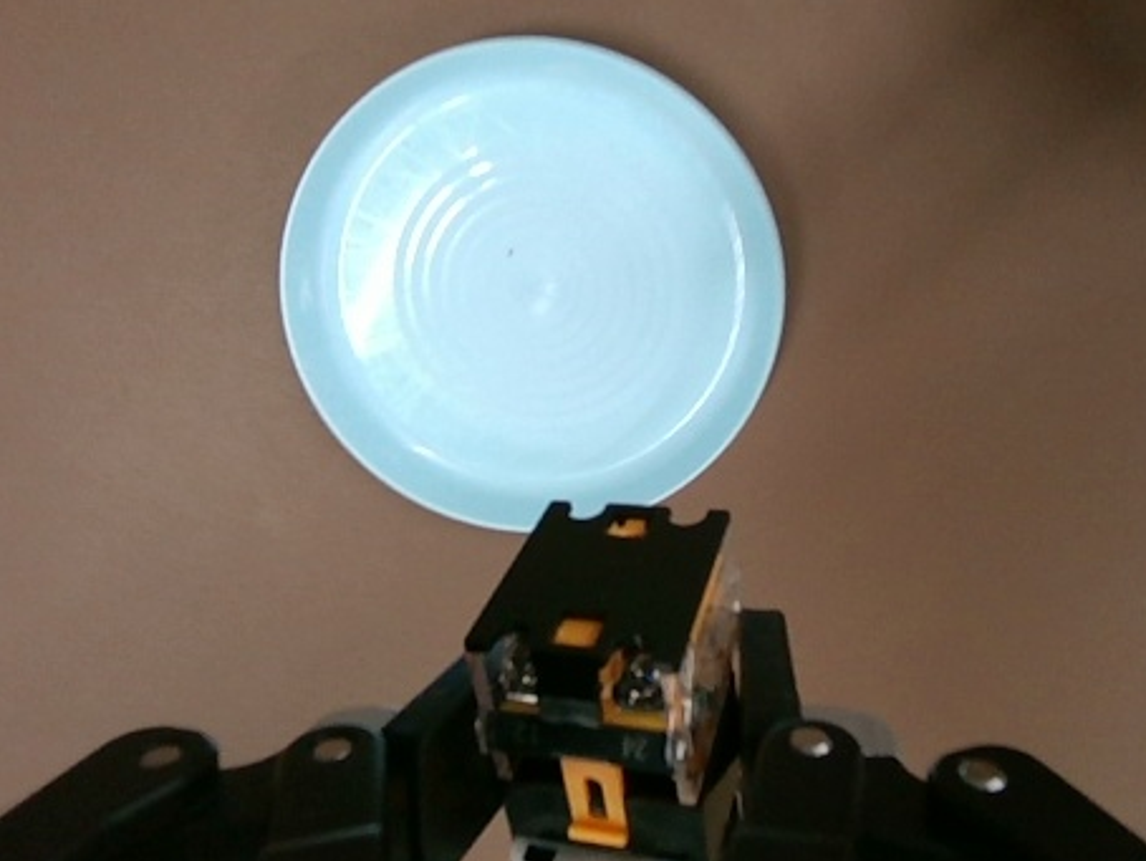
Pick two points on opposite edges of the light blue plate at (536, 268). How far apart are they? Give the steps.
True size ≈ 18.6 cm
Edges: (286, 333), (774, 226)
Size in pixels = √((774 - 286)² + (333 - 226)²) = 500 px
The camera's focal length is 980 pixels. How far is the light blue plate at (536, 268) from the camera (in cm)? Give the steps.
Depth = focal length · true size / size in pixels = 980 · 18.6 / 500 = 36.5 cm
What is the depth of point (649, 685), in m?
0.115
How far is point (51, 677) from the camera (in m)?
0.406
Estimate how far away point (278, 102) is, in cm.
35.9
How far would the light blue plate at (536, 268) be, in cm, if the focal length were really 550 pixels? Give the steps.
Depth = focal length · true size / size in pixels = 550 · 18.6 / 500 = 20.5 cm
